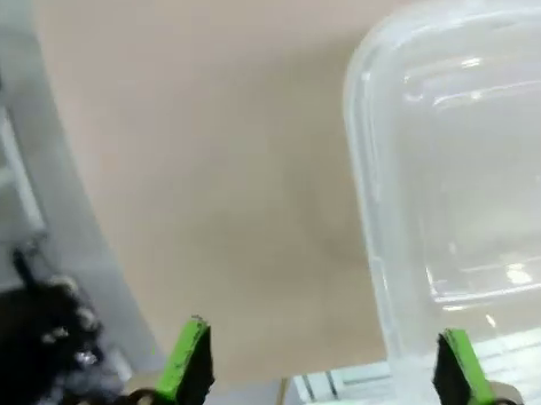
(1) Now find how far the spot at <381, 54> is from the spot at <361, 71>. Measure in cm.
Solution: 1.5 cm
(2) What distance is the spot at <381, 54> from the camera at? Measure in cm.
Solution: 21.7 cm
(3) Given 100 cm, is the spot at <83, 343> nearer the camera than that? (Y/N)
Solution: N
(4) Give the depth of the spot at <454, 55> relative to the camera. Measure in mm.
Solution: 208 mm
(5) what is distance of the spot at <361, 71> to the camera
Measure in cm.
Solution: 22.2 cm
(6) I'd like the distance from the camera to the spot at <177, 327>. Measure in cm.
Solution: 30.4 cm
